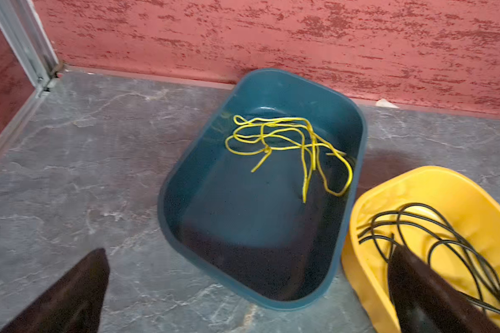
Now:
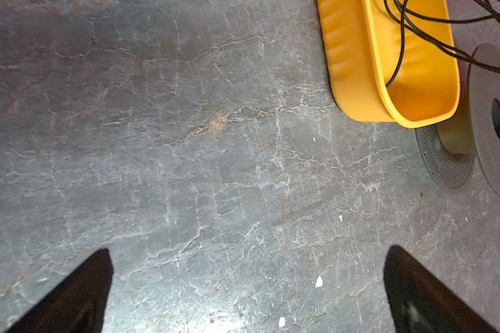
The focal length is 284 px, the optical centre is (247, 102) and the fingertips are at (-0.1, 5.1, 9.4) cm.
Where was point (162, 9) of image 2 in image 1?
[288, 319]
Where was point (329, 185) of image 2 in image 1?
out of view
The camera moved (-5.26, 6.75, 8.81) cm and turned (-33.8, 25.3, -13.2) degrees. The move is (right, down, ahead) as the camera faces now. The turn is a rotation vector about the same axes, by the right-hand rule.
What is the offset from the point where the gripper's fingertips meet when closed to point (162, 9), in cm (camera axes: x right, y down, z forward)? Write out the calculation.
In image 1: (288, 319)
Lens distortion: small, but non-square pixels can throw off triangulation
Depth by eye: about 21.1 cm
Right of the camera: about -6.3 cm
Down from the camera: about -6.4 cm
From the fingertips = (right, down, depth) - fingertips = (-6.3, -6.4, 21.1) - (-0.1, 5.1, 9.4) = (-6.2, -11.5, 11.7) cm
Between the fingers? no
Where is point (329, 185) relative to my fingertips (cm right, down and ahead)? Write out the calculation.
In image 1: out of view, so can't triangulate
Depth by eye: about 28.3 cm
Right of the camera: about 8.1 cm
Down from the camera: about 7.8 cm
From the fingertips = (right, down, depth) - fingertips = (8.1, 7.8, 28.3) - (-0.1, 5.1, 9.4) = (8.2, 2.7, 18.9) cm
Between the fingers? no
